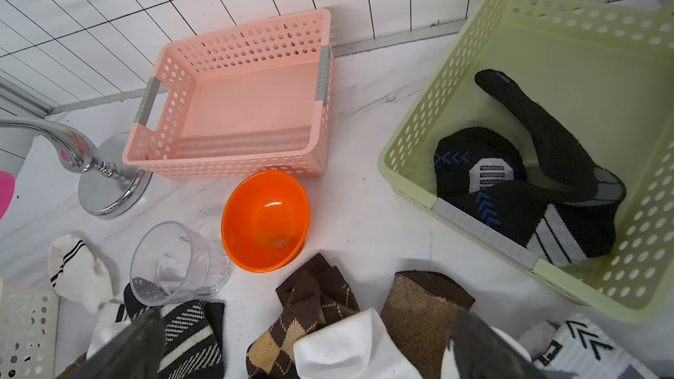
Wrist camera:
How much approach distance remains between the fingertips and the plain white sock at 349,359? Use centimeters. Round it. 10 cm
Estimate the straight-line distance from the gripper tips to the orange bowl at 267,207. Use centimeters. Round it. 29 cm
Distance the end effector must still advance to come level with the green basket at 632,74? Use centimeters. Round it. 27 cm
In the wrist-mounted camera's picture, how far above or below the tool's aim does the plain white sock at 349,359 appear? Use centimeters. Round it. 18 cm down
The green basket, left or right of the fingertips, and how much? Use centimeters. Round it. 35 cm to the right
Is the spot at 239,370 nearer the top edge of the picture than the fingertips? No
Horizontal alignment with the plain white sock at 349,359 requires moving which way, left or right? Right
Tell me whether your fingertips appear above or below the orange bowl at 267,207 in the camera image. Below
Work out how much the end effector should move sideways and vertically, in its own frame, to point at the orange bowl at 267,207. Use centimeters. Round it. 5 cm to the left; 13 cm down
